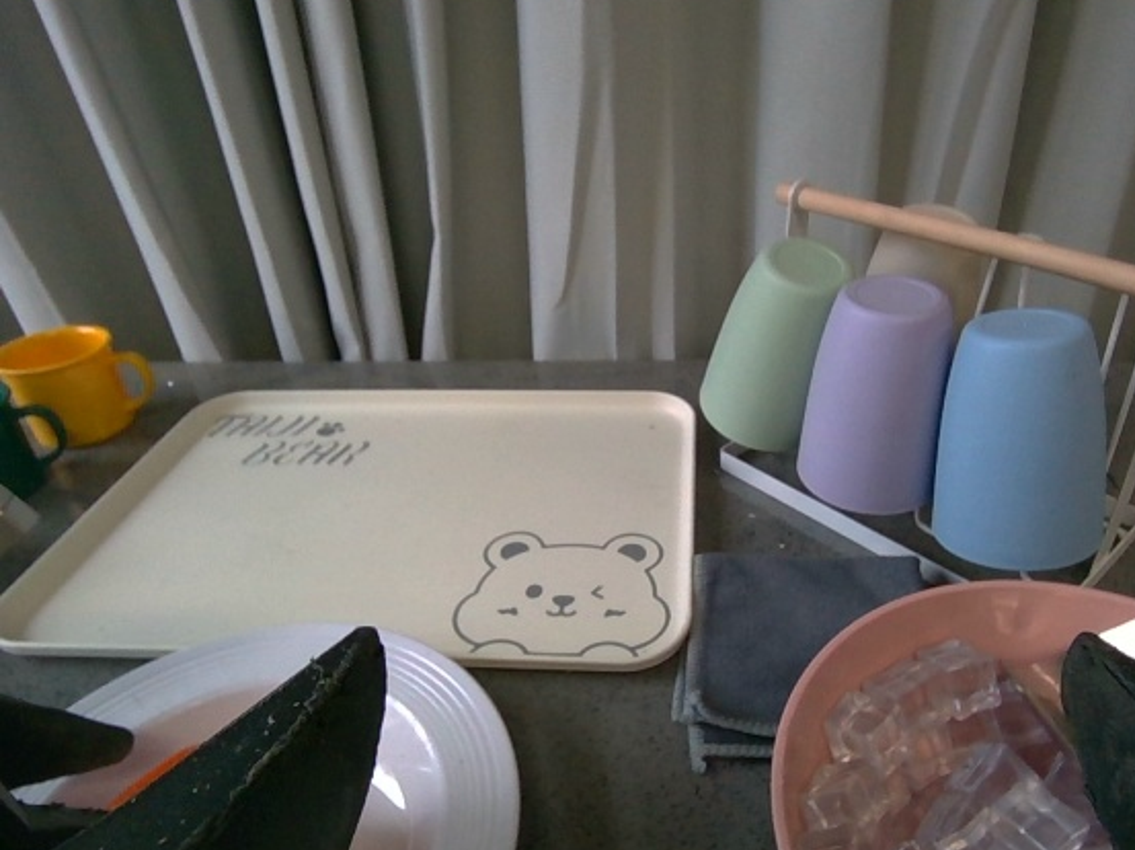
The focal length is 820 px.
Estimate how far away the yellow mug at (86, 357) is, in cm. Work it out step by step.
Real size ≈ 6.8 cm
Edges: (47, 406), (108, 331)
Apparent size = √((108 - 47)² + (406 - 331)²) = 97 px
Depth = focal length · real size / apparent size = 820 · 6.8 / 97 = 57.5 cm
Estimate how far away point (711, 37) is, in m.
0.562
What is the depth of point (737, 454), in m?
0.545
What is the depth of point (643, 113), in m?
0.567
